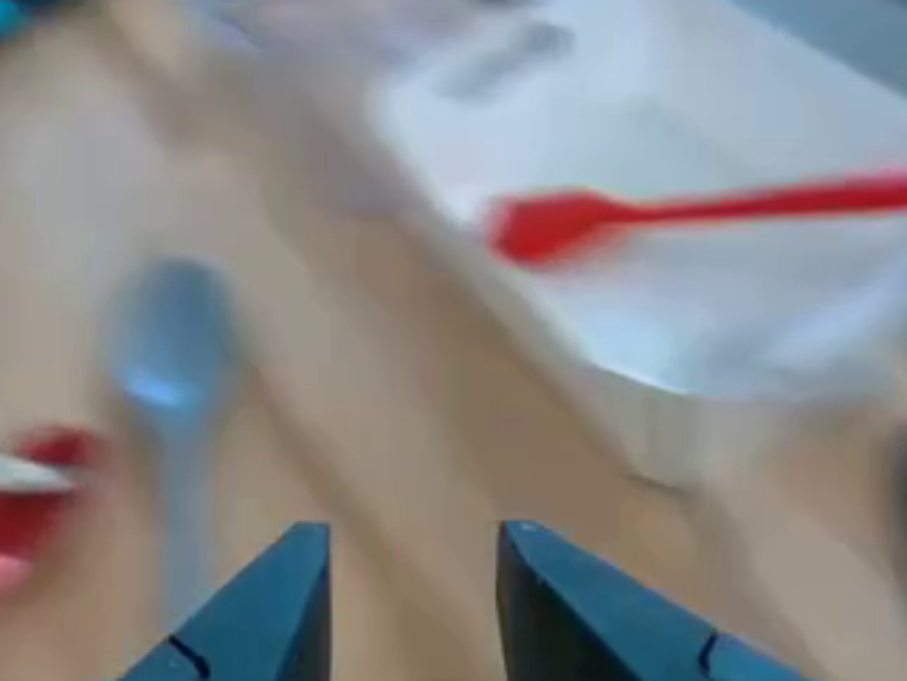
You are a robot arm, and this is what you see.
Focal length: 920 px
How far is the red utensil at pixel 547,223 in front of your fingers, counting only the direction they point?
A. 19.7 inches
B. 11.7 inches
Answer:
B
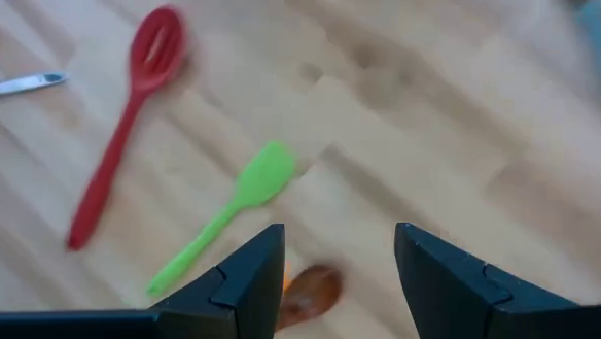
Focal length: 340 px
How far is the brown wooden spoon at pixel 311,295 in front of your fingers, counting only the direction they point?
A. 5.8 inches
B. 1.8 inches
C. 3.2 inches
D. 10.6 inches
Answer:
A
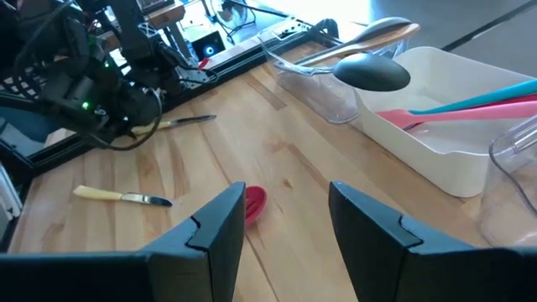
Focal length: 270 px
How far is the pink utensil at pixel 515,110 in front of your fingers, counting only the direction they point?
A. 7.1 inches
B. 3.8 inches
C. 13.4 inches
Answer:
A
